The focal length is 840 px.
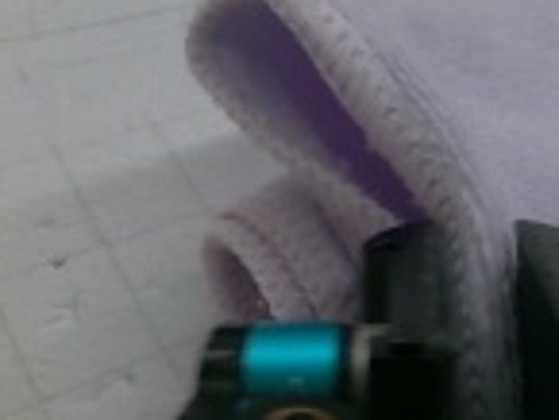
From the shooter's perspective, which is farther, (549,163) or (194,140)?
(194,140)

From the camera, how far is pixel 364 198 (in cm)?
11.2

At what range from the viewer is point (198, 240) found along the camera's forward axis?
154 mm

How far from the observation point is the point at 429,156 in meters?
0.099

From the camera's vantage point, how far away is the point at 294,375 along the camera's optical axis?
0.264 ft

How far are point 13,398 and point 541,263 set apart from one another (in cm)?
8.3

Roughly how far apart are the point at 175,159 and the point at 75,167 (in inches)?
0.72

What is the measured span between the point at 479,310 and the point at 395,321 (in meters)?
0.017

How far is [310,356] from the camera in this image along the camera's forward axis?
0.265 feet

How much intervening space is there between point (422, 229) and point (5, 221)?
0.272 feet

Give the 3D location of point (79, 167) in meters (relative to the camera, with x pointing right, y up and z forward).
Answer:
(-0.036, 0.008, 0.162)

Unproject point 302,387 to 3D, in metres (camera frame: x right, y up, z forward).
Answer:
(0.002, -0.017, 0.080)

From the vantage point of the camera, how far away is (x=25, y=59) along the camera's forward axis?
0.179 metres

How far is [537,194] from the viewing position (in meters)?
0.124

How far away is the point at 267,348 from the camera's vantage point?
0.082m

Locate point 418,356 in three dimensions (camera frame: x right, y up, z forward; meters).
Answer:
(0.013, -0.013, 0.076)

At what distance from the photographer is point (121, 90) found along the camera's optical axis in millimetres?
177

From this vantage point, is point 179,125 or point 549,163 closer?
point 549,163

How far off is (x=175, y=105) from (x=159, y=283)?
0.145ft
